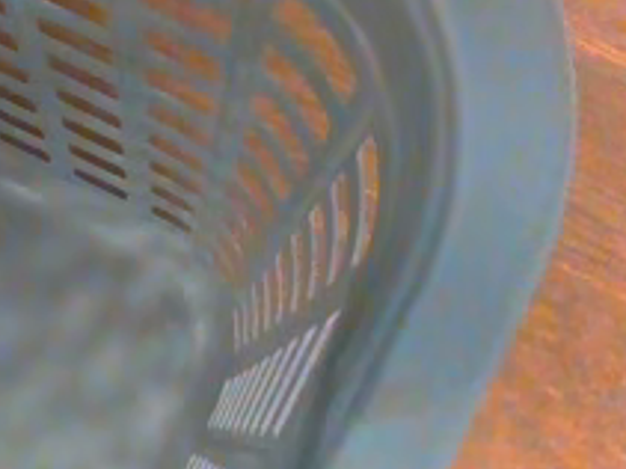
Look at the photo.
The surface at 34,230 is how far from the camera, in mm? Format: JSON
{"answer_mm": 393}
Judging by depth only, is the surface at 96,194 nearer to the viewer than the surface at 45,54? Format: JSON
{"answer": false}
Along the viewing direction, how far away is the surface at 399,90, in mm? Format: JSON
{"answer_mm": 164}
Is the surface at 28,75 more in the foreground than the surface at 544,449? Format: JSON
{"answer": true}
